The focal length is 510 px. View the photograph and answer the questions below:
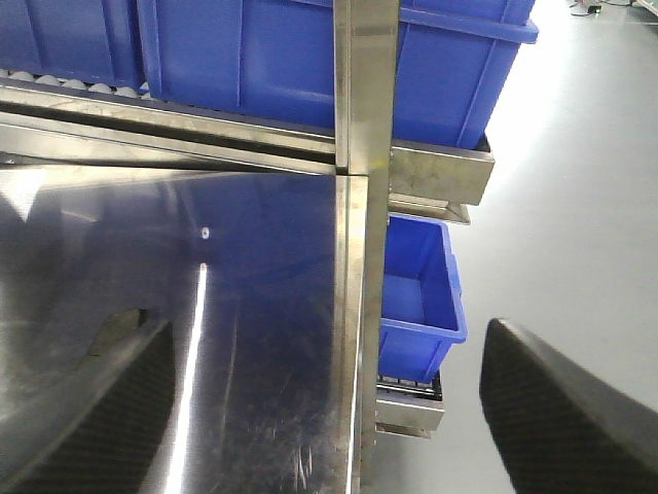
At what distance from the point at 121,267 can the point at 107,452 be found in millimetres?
434

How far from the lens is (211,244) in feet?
1.664

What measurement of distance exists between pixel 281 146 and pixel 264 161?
0.035 metres

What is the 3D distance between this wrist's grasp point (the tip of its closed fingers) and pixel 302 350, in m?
0.288

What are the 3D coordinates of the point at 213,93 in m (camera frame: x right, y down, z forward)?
(-0.149, -0.178, 0.661)

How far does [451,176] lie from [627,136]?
197.2 cm

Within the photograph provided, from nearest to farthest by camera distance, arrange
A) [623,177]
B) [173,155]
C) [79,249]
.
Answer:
[79,249], [173,155], [623,177]

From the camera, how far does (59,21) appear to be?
66.2 cm

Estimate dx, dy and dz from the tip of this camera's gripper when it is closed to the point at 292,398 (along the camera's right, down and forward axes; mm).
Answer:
(-26, 91, 247)

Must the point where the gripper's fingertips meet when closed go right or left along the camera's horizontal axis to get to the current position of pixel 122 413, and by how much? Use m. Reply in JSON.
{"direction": "left", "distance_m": 0.034}

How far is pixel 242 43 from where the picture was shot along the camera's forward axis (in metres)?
0.616

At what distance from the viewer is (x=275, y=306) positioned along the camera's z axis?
43.8 centimetres

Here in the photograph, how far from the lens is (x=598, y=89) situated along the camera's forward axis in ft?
8.495

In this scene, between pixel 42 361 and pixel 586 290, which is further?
pixel 586 290

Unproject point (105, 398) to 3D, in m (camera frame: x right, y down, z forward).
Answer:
(-0.036, 0.028, 0.084)

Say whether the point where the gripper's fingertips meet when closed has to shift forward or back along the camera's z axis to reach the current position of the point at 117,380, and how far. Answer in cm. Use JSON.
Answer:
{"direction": "back", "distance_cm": 3.1}

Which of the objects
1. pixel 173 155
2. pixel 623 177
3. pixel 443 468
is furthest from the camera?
pixel 623 177

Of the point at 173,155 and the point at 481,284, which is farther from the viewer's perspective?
the point at 481,284

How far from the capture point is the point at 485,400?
0.361 feet

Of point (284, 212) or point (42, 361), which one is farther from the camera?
point (284, 212)

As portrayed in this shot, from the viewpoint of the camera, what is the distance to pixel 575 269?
1.584m

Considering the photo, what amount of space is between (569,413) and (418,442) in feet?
3.836

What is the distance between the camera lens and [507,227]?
5.741ft

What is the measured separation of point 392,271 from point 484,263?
458mm

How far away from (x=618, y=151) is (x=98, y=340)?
225.0 centimetres

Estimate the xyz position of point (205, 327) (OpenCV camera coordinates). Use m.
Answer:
(-0.102, 0.080, 0.420)

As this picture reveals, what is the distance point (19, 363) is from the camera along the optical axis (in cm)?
39.4
